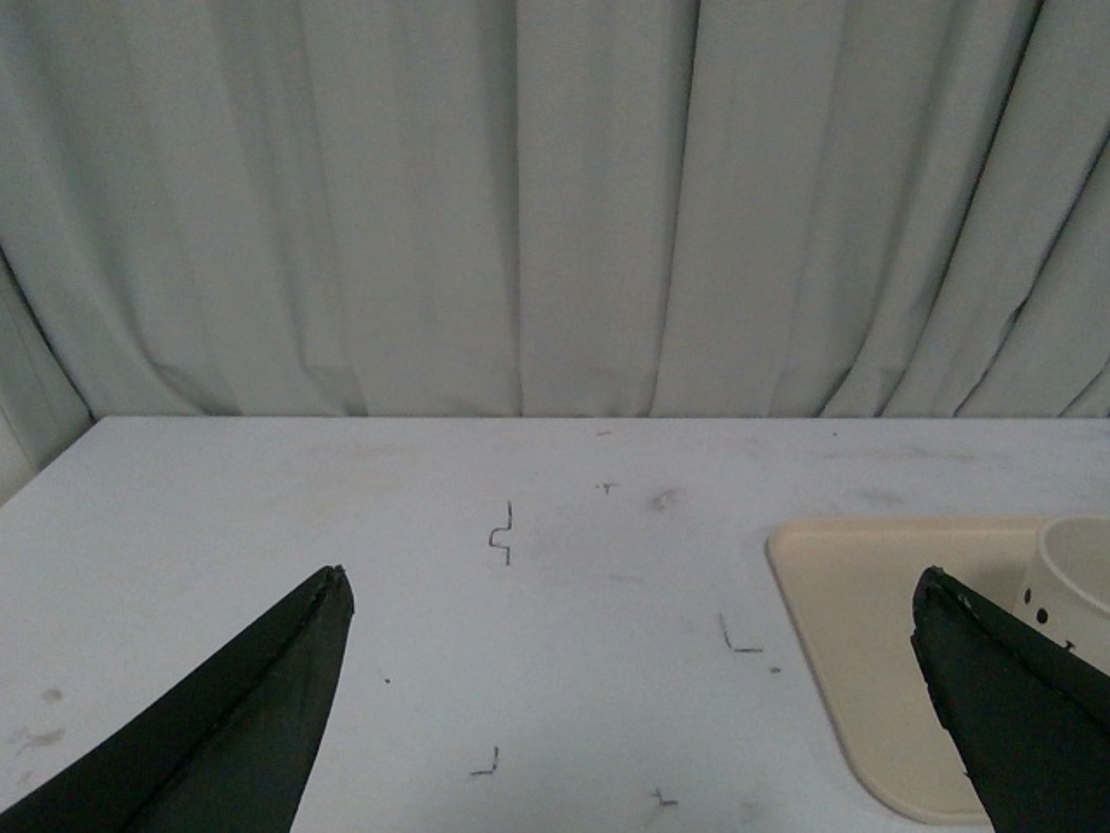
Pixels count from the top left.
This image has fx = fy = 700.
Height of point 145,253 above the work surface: 16.4 cm
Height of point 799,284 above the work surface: 13.7 cm
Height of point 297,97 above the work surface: 27.4 cm
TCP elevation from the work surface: 25.4 cm
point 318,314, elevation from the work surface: 10.9 cm
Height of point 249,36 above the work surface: 31.2 cm
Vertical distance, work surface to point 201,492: 0.0 cm
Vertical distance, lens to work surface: 32.5 cm
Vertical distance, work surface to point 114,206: 20.2 cm
